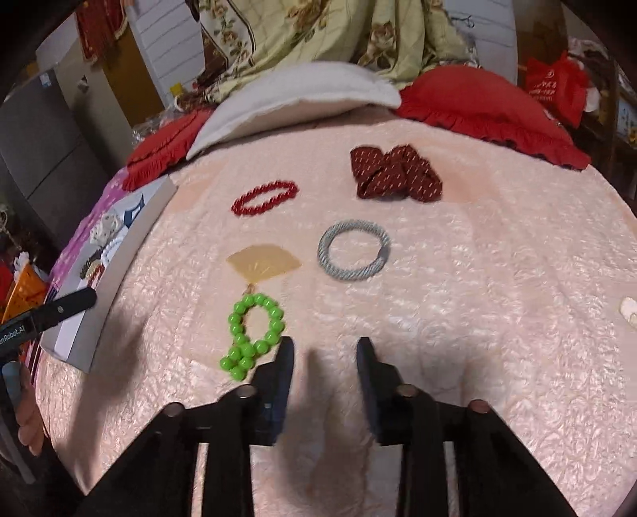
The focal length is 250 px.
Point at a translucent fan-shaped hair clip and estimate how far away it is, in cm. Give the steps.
Position in the image: (264, 263)
Edge pixels: (235, 271), (290, 252)
Size in the image = √((290 - 235)² + (271 - 252)²) = 58 px
Real size ≈ 5.1 cm
Distance from the camera = focal length × real size / size in the image = 250 × 5.1 / 58 = 22.0 cm
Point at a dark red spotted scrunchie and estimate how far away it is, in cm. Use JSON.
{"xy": [396, 173], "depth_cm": 20.3}
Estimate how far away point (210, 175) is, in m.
0.351
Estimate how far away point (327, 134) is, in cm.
34.1
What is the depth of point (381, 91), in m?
0.284
